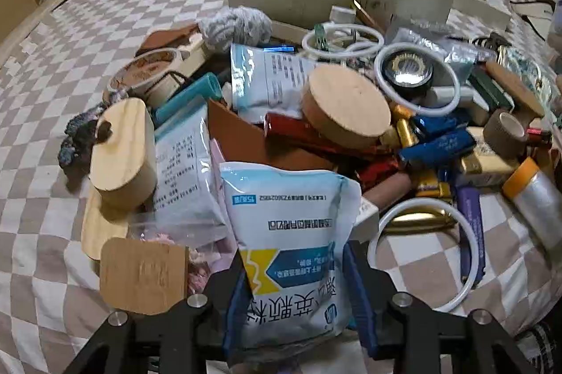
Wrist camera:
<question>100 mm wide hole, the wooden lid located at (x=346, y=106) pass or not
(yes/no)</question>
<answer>yes</answer>
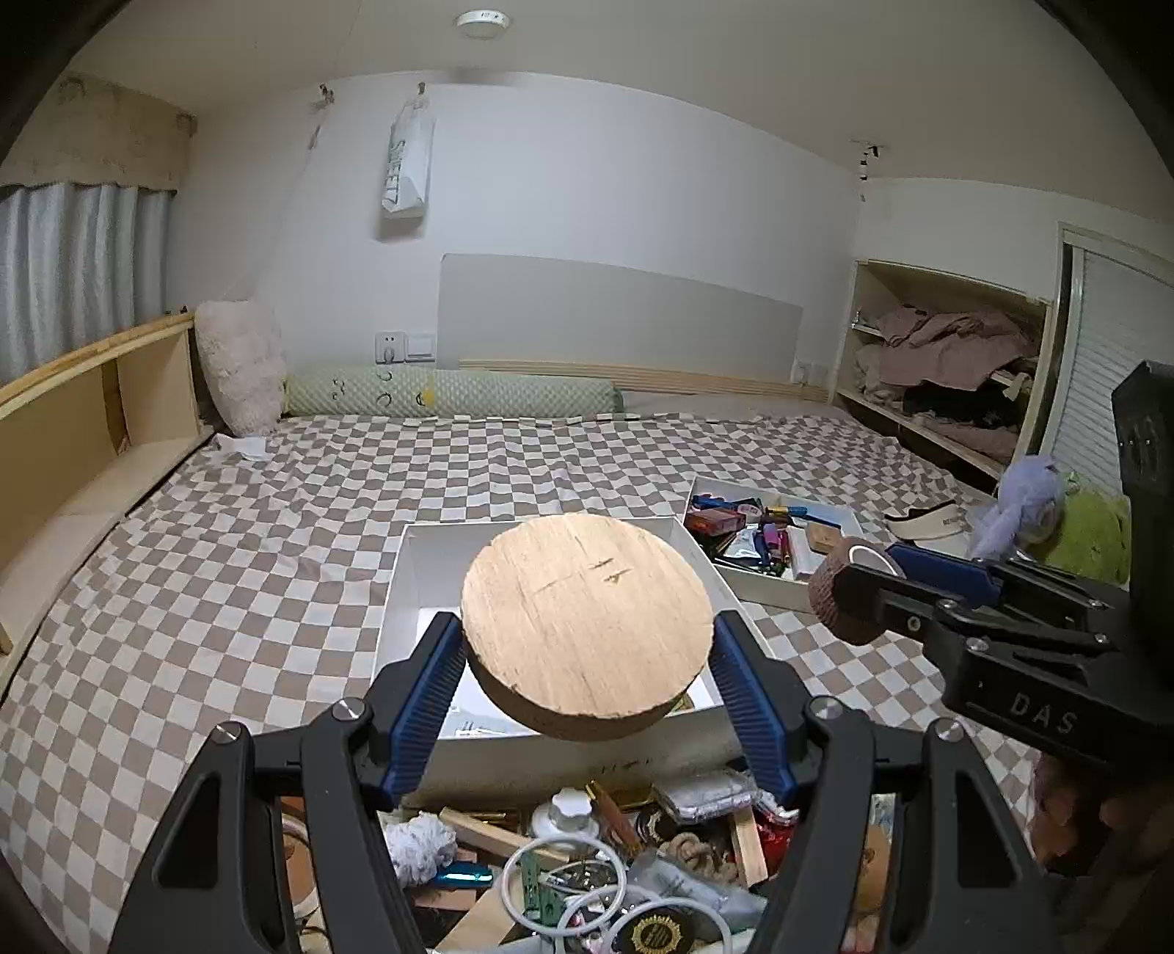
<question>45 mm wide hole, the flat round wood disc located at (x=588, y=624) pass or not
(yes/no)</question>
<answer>no</answer>
